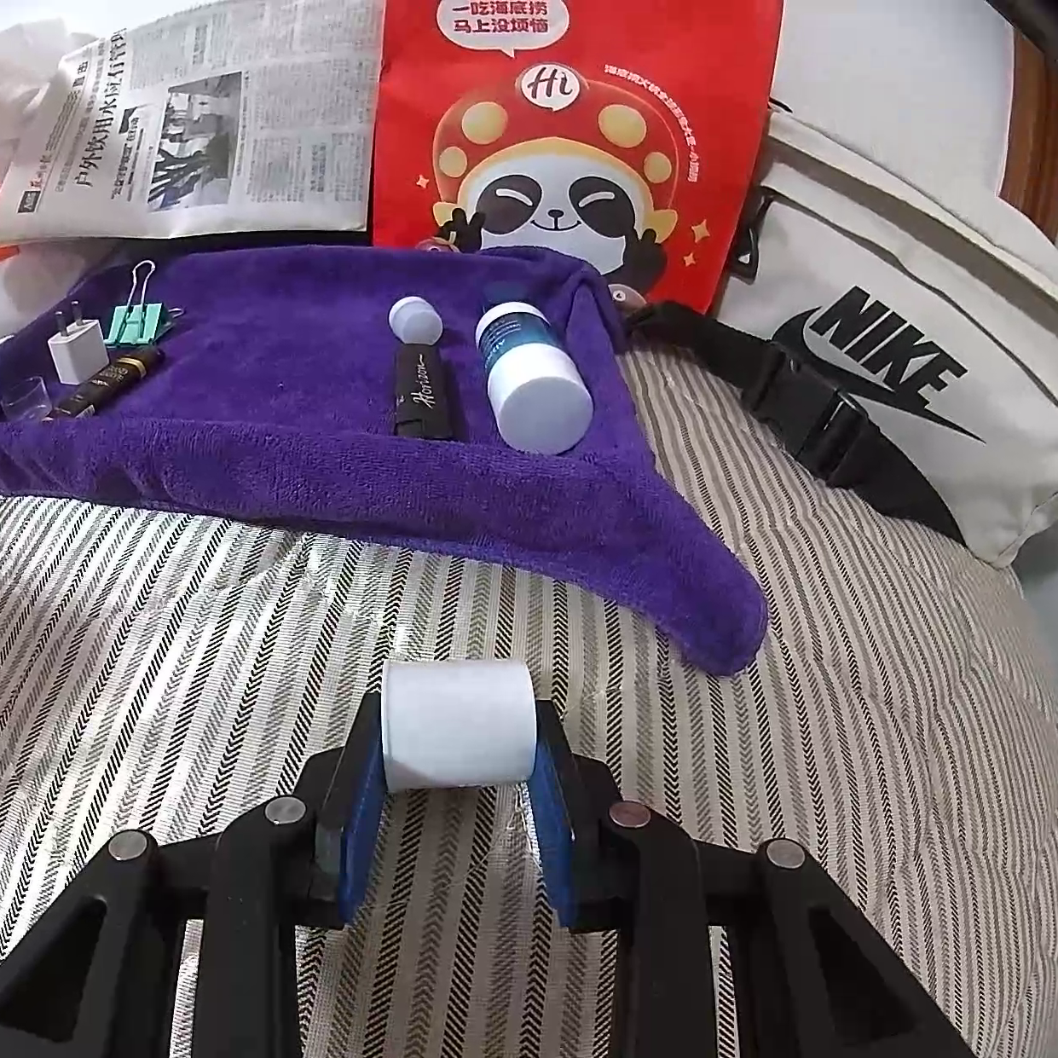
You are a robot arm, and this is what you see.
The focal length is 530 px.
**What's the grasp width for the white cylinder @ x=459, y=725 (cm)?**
3.1 cm

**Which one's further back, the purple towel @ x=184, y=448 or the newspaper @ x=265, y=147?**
the newspaper

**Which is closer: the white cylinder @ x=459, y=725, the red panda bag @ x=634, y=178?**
the white cylinder

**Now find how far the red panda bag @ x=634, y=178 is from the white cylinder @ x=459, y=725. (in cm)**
30.6 cm

